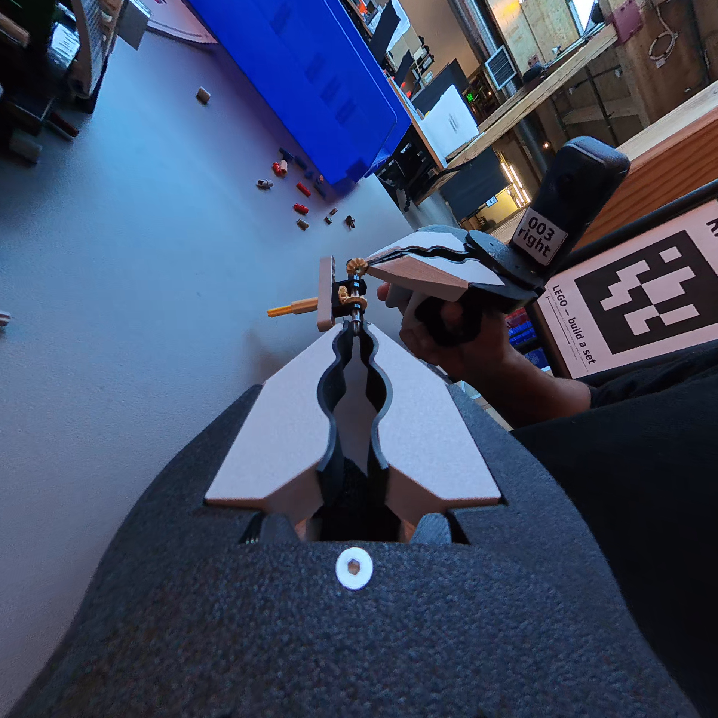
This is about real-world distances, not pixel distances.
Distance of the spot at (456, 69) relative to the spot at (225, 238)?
~654.2 cm
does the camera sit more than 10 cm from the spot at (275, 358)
yes
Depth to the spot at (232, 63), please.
~31.4 cm
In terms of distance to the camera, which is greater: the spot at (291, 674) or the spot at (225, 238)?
the spot at (225, 238)
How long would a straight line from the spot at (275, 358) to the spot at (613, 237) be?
~62.9 cm
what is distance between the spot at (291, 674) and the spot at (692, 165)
~92.1 cm
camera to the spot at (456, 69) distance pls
~471.4 cm
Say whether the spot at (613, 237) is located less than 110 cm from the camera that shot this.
yes
